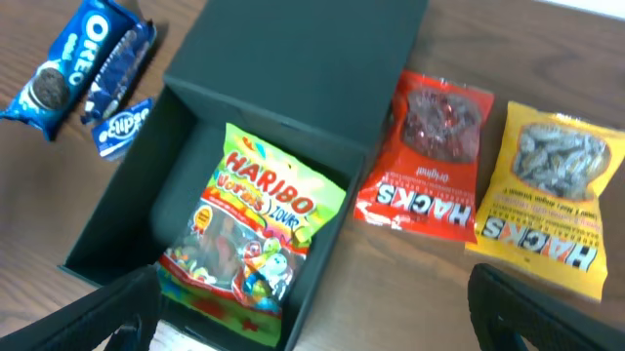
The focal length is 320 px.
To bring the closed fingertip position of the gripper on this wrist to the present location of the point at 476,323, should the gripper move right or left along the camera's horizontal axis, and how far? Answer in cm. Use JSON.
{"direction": "right", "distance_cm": 4.8}

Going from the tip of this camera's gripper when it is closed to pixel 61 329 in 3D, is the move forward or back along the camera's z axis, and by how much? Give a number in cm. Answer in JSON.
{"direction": "back", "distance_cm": 3.3}

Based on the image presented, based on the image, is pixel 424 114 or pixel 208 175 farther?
pixel 208 175

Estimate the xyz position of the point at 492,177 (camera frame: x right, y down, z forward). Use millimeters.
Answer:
(181, 4, 311)

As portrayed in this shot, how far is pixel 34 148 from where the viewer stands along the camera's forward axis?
37.2cm

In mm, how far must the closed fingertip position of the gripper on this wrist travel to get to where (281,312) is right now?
222

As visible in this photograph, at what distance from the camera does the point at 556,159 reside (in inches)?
11.76

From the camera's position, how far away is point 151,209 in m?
0.34

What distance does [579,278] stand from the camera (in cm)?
27.7

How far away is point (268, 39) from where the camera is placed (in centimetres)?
29.3

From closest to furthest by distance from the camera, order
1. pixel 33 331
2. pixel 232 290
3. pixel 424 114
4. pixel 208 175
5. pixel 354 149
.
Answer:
pixel 33 331, pixel 354 149, pixel 232 290, pixel 424 114, pixel 208 175

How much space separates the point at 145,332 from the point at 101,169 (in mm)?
334

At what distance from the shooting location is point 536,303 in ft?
0.22

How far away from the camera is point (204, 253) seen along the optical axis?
11.76 inches

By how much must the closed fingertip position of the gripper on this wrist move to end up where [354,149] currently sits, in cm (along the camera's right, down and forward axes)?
(3.7, -5.5, 16.6)

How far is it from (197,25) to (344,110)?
166 millimetres

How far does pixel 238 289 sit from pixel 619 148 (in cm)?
37.8

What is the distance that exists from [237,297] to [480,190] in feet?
0.85

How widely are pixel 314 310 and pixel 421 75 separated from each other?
0.27 m

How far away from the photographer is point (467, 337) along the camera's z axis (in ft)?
0.95

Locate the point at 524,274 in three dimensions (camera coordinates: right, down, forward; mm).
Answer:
(204, 95, 297)

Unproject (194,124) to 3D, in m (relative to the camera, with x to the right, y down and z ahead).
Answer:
(-0.130, -0.056, 0.358)

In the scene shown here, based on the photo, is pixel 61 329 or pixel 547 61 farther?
pixel 547 61

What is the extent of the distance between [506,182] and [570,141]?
0.08 m

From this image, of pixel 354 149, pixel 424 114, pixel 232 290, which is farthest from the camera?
pixel 424 114

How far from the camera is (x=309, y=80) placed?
0.28 meters

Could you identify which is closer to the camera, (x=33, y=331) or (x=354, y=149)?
(x=33, y=331)
